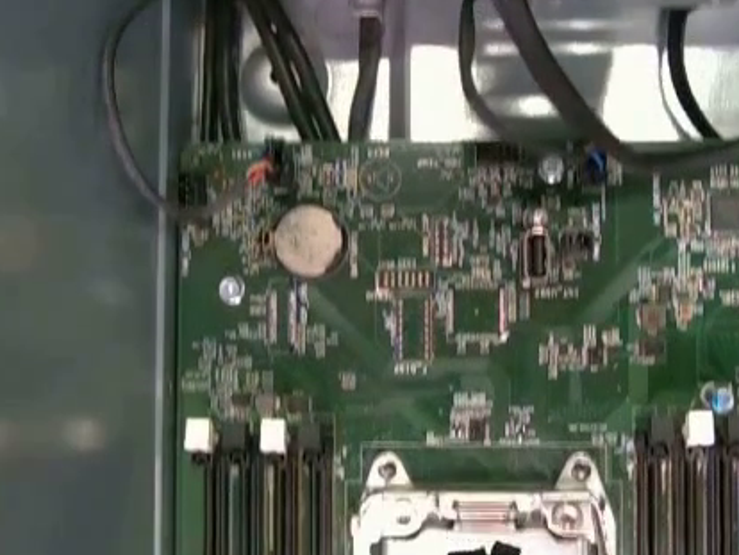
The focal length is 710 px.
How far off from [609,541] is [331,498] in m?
0.081

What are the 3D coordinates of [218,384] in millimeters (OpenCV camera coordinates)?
(-44, 32, 214)

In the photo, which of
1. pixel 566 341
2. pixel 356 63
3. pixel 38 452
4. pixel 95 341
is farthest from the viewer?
pixel 356 63

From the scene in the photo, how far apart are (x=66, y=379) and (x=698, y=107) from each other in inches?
7.28

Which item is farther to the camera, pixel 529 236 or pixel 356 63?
pixel 356 63

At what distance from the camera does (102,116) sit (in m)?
0.182

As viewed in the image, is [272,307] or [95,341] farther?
[272,307]

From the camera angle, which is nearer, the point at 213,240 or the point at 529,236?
the point at 529,236

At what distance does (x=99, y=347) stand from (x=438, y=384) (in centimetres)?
9.1

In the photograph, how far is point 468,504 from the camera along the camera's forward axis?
0.197 m

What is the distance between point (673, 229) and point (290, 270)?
0.112m

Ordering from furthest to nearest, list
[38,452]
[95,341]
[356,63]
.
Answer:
1. [356,63]
2. [95,341]
3. [38,452]

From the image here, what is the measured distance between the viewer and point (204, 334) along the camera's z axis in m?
0.215

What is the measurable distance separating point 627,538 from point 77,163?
0.573 feet

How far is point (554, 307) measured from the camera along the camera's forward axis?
20.3cm

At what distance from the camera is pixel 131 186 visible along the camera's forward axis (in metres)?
0.195

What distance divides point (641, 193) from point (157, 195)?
0.442 feet

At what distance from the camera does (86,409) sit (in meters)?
0.172

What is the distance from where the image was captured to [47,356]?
0.516 feet

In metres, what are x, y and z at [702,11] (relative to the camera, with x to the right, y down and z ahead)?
(0.105, -0.084, 0.214)

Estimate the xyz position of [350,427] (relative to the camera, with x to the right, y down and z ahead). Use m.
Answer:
(-0.005, 0.044, 0.208)

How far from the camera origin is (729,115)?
0.693 feet

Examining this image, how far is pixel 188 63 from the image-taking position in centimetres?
23.0
